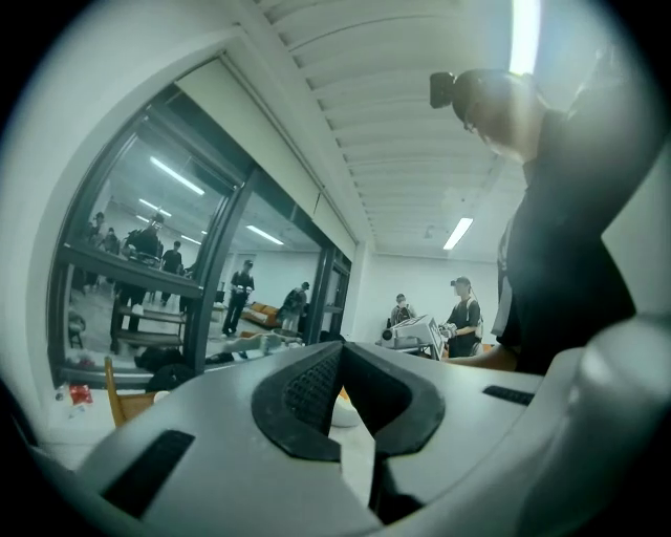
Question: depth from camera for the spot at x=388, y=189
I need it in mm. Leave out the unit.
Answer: 2183

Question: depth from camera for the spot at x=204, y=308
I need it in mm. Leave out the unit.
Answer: 819

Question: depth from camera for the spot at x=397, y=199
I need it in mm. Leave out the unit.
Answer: 2343

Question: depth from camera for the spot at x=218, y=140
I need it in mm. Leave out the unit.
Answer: 744

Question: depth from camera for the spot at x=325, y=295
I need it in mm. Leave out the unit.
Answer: 2468

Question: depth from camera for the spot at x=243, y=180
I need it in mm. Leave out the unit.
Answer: 1008

